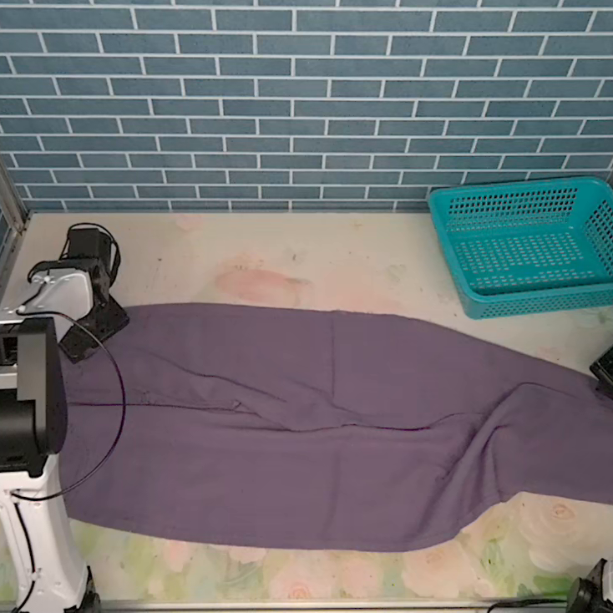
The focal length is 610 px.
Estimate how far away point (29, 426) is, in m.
0.54
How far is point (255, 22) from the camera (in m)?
0.95
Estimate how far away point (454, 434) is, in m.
0.92
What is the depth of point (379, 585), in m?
0.81
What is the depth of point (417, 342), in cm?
104.7
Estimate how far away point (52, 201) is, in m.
1.25
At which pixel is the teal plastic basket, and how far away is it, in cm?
(507, 247), 118.8 cm
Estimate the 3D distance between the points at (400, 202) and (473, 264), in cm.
20.3
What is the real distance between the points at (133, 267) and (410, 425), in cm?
56.9
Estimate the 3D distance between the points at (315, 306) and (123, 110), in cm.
48.7
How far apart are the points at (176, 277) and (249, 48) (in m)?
0.42
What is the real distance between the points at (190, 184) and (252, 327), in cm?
33.8
